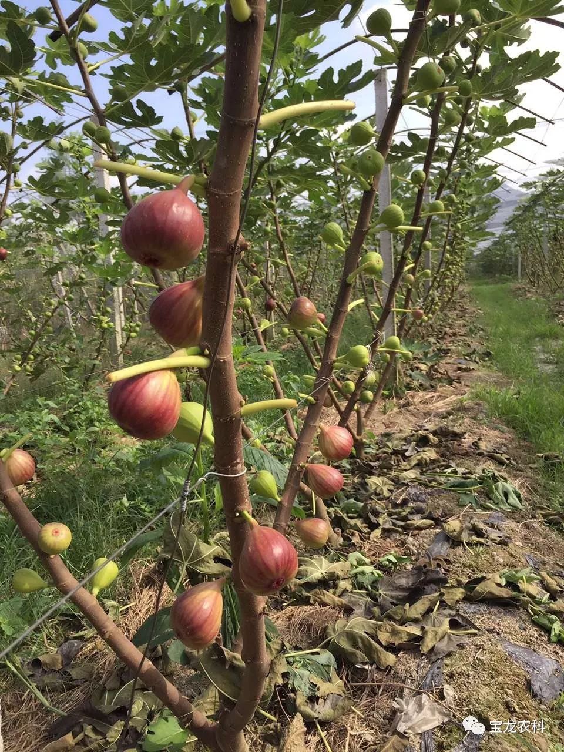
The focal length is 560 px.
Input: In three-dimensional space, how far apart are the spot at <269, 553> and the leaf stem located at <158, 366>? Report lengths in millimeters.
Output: That's roughly 183 mm.
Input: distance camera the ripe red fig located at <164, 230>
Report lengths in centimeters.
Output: Maybe 34.7 cm.
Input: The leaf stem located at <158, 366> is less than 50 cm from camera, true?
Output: yes
